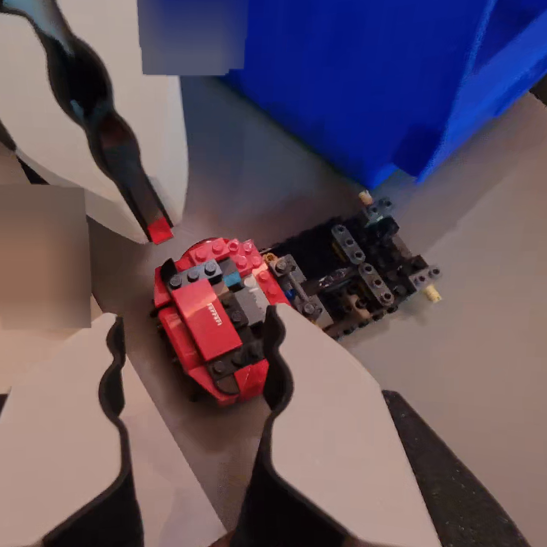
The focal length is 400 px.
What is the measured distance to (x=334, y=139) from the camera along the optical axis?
8.86 inches

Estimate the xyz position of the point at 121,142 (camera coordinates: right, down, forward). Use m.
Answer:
(-0.074, -0.061, 0.196)

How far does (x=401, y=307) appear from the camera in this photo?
21.2 centimetres

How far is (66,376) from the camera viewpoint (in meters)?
0.086

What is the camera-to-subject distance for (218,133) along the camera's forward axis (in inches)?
9.57

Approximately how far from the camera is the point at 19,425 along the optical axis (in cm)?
7.0

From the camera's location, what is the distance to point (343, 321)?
196mm

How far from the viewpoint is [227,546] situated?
13.1 centimetres

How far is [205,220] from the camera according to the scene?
0.214 m

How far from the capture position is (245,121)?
0.251m

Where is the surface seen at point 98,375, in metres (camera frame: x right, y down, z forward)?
(-0.042, 0.024, 0.088)
